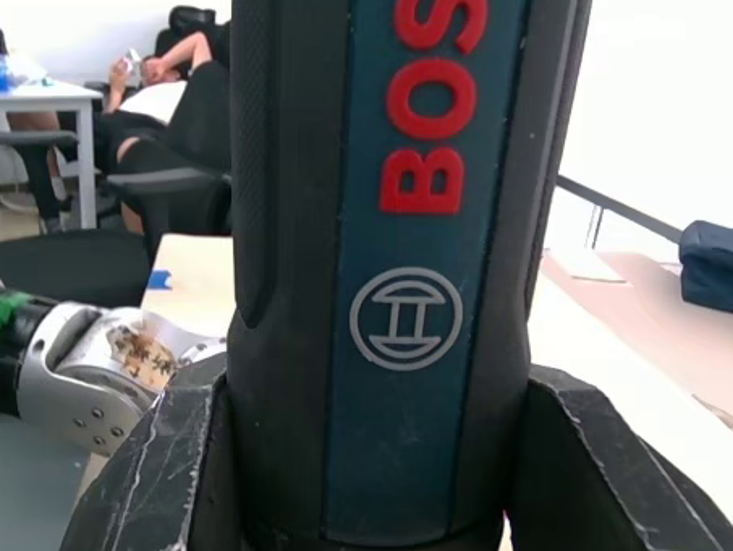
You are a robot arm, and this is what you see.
I'd like the distance from the camera to the surface at <698, 499>.
0.063m
I'd like the distance from the camera to the surface at <351, 286>.
0.064m
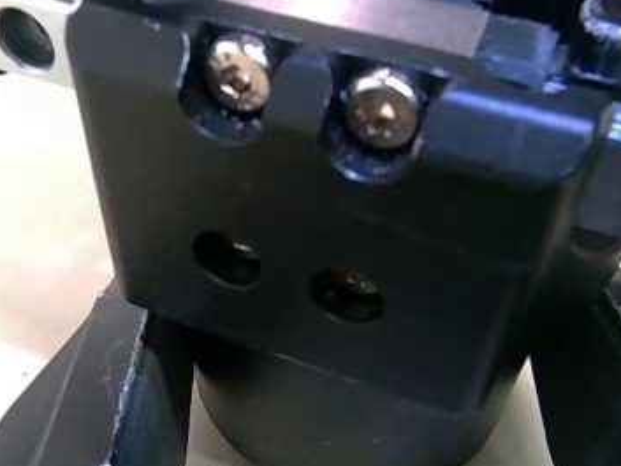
I'd like the distance from the camera to the surface at <389, 400>.
0.070m
I'd like the distance from the camera to the surface at <400, 169>.
0.050m
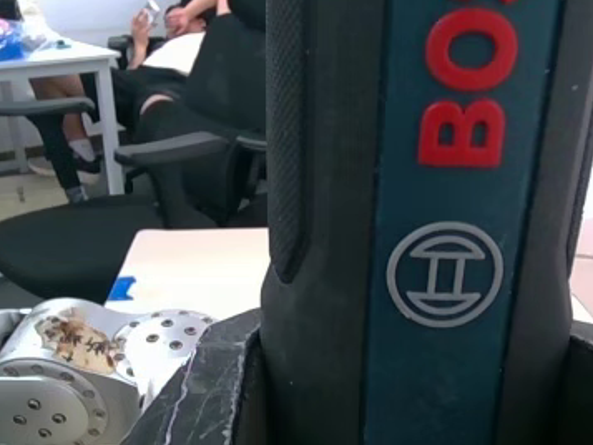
I'd like the distance from the camera to the surface at <22, 364>.
0.281m
I'd like the distance from the camera to the surface at <44, 410>.
0.281m
